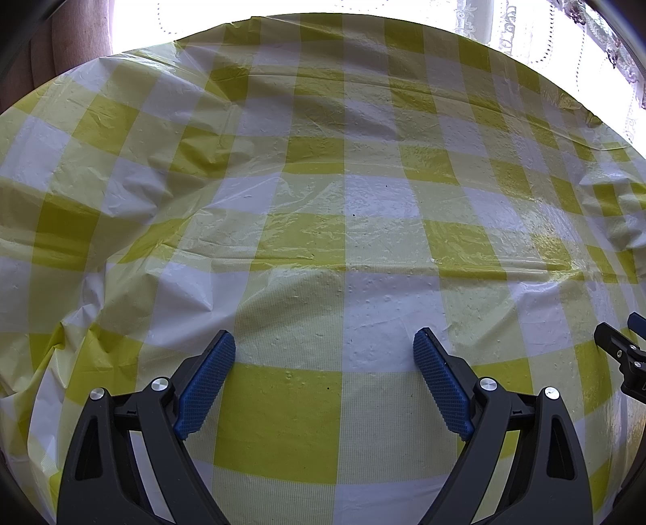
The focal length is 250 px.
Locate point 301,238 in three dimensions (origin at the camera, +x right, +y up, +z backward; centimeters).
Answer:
(-1.4, 2.0, -16.3)

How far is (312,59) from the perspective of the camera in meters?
0.234

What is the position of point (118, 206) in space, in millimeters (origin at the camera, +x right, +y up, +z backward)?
(-170, 52, -151)

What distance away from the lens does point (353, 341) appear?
4.79 inches

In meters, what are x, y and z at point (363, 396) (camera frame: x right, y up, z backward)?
(0.019, -0.059, -0.105)

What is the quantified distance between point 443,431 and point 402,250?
11.0 centimetres

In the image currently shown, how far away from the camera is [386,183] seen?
0.204 metres

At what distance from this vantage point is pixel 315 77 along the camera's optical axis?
0.233 meters

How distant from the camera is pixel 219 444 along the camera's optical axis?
8.9cm

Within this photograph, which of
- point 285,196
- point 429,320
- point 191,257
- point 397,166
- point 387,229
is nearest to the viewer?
point 429,320

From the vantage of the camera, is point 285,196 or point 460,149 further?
point 460,149

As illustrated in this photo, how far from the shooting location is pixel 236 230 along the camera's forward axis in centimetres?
16.7

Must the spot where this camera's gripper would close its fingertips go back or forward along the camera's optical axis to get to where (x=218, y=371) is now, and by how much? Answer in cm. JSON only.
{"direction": "back", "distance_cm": 3.6}

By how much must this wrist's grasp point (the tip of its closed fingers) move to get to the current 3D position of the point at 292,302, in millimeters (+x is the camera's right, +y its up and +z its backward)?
(-16, 17, -2)

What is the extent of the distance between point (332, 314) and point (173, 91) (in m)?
0.272

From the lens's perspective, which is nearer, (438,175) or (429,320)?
(429,320)

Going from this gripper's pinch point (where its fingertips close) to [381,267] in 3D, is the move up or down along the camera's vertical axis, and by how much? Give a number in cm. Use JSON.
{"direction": "up", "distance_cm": 3.6}

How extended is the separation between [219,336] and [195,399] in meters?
0.039

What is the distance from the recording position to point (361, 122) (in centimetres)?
23.3

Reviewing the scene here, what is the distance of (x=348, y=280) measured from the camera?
141 mm

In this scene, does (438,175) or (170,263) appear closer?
(170,263)

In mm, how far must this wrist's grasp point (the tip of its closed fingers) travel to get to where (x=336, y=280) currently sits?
31

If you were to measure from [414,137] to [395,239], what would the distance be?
15.3cm

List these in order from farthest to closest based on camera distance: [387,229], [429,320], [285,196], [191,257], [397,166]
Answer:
[397,166] → [285,196] → [387,229] → [191,257] → [429,320]

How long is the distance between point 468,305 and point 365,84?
0.268 meters

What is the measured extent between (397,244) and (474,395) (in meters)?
0.114

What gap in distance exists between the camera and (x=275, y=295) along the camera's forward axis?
0.133 meters
